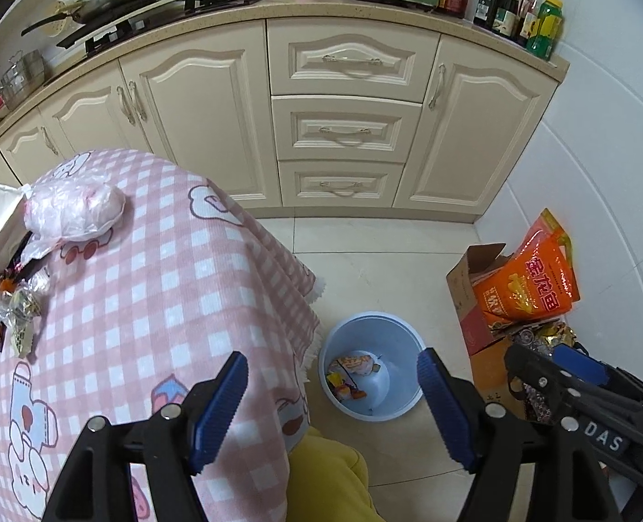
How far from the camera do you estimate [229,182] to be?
35.58 inches

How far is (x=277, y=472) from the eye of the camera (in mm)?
108

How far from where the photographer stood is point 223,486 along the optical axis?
0.096m

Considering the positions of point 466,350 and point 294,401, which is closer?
point 294,401

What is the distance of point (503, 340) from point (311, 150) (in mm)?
780

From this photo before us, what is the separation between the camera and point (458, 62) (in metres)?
0.521

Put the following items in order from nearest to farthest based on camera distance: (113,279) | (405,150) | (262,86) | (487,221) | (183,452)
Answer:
1. (183,452)
2. (113,279)
3. (262,86)
4. (405,150)
5. (487,221)

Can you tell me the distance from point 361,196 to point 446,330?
55.8cm

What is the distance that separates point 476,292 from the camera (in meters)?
0.816

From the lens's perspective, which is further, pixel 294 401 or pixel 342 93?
pixel 342 93

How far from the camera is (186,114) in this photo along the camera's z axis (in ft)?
2.134

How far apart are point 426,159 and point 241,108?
1.906 feet

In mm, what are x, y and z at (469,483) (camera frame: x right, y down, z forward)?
(470, 703, 590)

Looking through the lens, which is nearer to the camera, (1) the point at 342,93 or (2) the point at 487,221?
(1) the point at 342,93

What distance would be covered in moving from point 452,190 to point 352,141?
438 mm

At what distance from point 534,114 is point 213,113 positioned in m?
0.952

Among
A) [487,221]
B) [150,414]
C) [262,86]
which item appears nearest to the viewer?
[150,414]

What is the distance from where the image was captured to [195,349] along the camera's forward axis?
134 mm

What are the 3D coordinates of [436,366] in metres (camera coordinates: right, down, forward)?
(0.043, 0.039, 0.094)

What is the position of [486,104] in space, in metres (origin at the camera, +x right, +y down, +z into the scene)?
(0.464, -0.464, 0.617)

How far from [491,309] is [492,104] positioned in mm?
629

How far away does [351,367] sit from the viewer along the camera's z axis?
784 mm

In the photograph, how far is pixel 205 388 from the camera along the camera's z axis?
8.4cm
